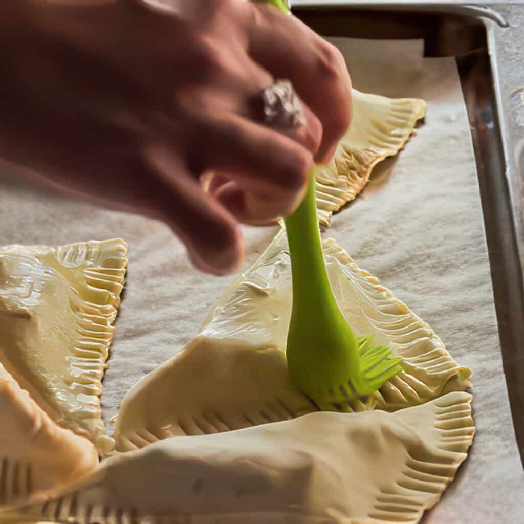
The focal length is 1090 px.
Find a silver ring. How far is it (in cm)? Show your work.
Location: (283, 107)
Endpoints: (274, 84), (291, 130)
Size in the image = √((291 − 274)² + (130 − 84)²) = 49 px
Physical size ≈ 1.9 cm
Distance from the camera = focal length × physical size / size in the image = 1090 × 1.9 / 49 = 42.3 cm
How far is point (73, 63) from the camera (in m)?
0.396
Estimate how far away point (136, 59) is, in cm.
40.2
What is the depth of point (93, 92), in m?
0.395
